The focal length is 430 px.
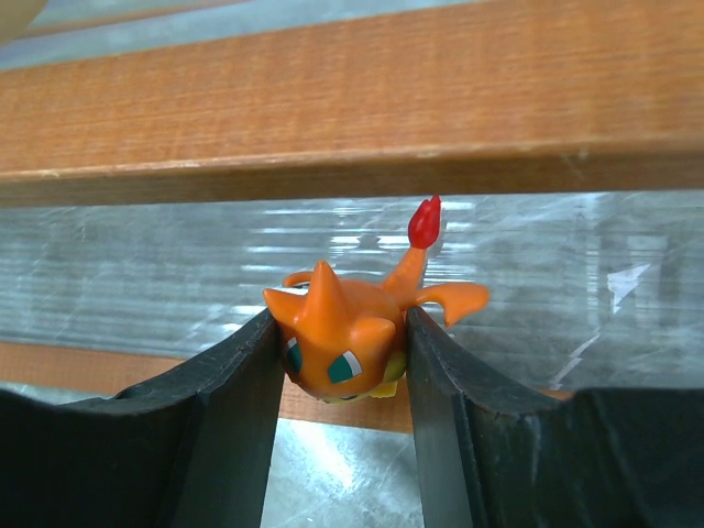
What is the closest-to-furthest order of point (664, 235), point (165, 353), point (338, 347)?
point (338, 347), point (664, 235), point (165, 353)

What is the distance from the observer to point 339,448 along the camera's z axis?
0.625ft

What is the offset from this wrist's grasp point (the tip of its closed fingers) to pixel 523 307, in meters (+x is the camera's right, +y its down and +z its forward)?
(0.075, 0.001, 0.034)

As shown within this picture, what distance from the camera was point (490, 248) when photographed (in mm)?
194

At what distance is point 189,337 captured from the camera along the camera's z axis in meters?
0.223

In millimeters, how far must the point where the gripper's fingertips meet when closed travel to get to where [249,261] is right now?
94

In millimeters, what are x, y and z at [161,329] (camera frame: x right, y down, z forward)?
(-106, 36, 229)

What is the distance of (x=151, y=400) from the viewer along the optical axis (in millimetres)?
69

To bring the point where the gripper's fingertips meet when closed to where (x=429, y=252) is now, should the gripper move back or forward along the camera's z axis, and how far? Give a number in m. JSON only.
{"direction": "forward", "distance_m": 0.052}

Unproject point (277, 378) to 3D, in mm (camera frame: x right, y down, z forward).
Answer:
(-24, 35, 127)

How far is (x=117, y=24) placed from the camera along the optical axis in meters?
0.065

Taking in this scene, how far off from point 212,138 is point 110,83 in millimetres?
19

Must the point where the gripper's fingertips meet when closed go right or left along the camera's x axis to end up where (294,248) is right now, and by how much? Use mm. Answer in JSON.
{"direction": "left", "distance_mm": 28}

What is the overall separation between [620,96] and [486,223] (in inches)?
6.41

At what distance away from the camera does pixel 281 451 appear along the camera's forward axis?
19.7 centimetres

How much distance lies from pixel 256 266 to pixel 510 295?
0.408 ft

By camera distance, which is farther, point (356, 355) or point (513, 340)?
point (513, 340)

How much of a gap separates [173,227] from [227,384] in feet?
0.607

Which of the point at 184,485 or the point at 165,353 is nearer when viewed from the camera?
the point at 184,485

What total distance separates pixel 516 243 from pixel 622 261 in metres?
0.042

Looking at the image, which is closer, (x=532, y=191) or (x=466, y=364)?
(x=532, y=191)

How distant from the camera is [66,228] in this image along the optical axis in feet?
0.875

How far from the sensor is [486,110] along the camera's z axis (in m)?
0.041

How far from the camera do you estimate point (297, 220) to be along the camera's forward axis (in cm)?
22.3

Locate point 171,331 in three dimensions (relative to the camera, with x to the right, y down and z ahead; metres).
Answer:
(-0.100, 0.037, 0.227)

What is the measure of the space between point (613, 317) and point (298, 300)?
0.131 m

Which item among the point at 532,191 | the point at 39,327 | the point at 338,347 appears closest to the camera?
the point at 532,191
